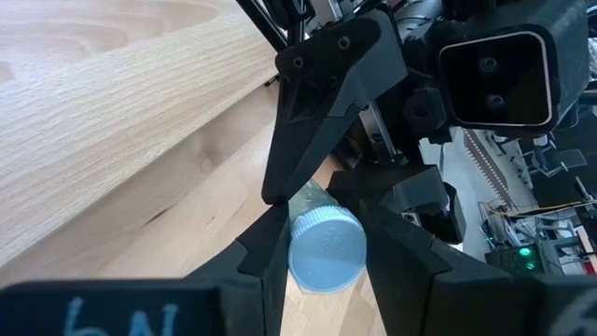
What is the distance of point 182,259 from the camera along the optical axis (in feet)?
0.878

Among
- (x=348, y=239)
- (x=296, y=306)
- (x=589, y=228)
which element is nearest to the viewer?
(x=348, y=239)

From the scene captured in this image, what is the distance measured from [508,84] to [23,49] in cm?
29.6

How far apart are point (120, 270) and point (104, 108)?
4.93 inches

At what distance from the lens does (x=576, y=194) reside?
12.433ft

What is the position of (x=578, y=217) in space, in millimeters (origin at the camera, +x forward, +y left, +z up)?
(3486, -3269, -583)

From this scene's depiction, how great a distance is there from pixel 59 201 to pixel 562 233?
4626mm

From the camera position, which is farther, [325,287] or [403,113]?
[403,113]

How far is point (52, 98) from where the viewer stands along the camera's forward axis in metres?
0.207

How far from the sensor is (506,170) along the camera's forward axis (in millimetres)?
4372

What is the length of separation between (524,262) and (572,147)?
2.052m

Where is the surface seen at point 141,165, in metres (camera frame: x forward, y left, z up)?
(0.231, 0.121, 0.001)

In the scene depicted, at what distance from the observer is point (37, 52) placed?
212mm

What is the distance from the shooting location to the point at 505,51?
0.125m

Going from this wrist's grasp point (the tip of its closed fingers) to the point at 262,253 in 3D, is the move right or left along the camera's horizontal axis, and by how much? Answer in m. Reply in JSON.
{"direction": "left", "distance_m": 0.019}

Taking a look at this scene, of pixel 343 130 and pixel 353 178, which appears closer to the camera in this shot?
pixel 343 130

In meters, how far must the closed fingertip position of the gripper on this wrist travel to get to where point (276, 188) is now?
0.022

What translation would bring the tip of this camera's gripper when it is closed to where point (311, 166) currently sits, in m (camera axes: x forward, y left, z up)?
(0.000, 0.006, 0.019)

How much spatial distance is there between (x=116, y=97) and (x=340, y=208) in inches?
8.83

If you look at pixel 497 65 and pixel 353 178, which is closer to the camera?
pixel 497 65

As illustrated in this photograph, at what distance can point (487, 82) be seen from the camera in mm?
137

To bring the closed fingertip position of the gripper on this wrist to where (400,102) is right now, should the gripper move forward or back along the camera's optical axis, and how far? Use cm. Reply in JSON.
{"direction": "forward", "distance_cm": 4.5}

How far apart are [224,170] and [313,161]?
246 mm

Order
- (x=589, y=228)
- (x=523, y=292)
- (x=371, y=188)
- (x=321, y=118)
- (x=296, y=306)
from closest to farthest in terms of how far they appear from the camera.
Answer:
1. (x=523, y=292)
2. (x=321, y=118)
3. (x=371, y=188)
4. (x=296, y=306)
5. (x=589, y=228)

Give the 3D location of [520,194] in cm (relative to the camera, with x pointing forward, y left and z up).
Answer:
(424.3, -314.0, -39.0)

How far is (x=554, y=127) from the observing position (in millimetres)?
129

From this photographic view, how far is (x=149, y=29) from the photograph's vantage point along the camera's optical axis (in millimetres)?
289
